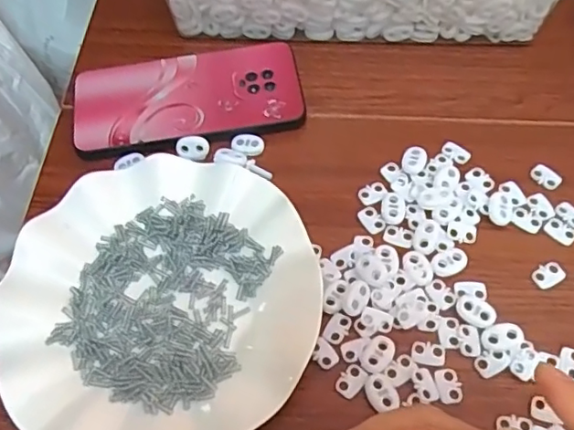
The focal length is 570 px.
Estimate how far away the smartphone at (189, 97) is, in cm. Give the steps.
Edges: (73, 114), (300, 82)
Physical size across the line of sight ≈ 16.7 cm
Apparent size = sqrt((300 - 73)^2 + (114 - 82)^2) = 229 px
Depth = focal length * physical size / apparent size = 570 * 16.7 / 229 = 41.6 cm
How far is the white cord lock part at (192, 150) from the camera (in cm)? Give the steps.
Edges: (175, 148), (209, 148)
Physical size across the line of sight ≈ 2.4 cm
Apparent size = 209 - 175 = 34 px
Depth = focal length * physical size / apparent size = 570 * 2.4 / 34 = 40.2 cm
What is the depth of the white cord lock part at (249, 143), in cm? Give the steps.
Edges: (231, 139), (264, 149)
Physical size across the line of sight ≈ 2.4 cm
Apparent size = sqrt((264 - 231)^2 + (149 - 139)^2) = 34 px
Depth = focal length * physical size / apparent size = 570 * 2.4 / 34 = 40.2 cm
